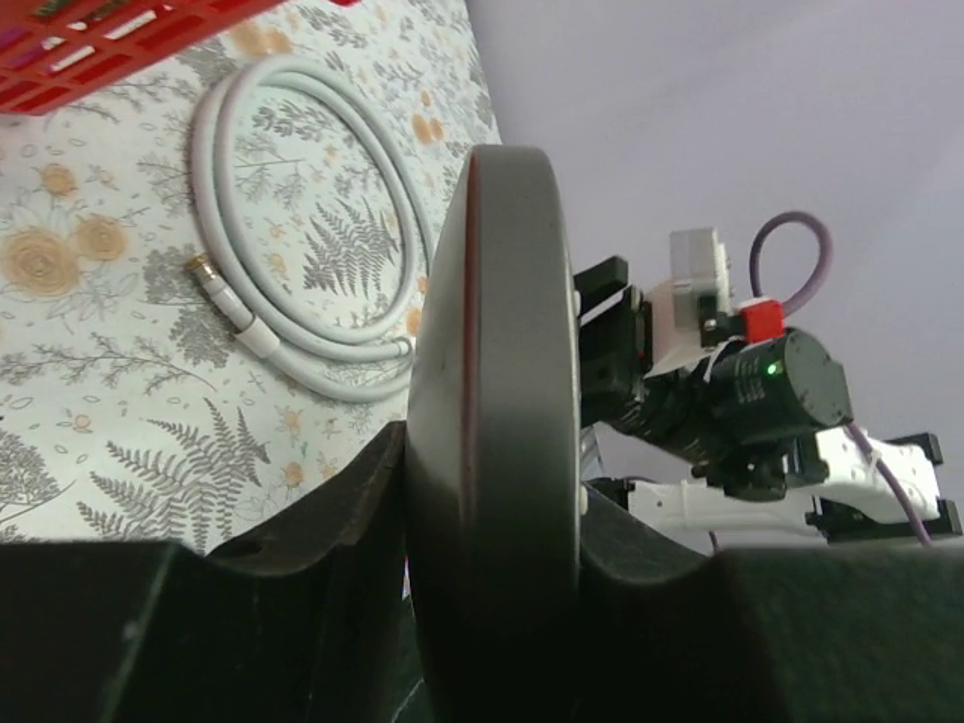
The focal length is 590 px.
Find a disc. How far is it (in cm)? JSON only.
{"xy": [493, 402], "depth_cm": 7.4}
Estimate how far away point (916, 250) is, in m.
0.759
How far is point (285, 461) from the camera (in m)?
0.458
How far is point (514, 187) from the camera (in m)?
0.092
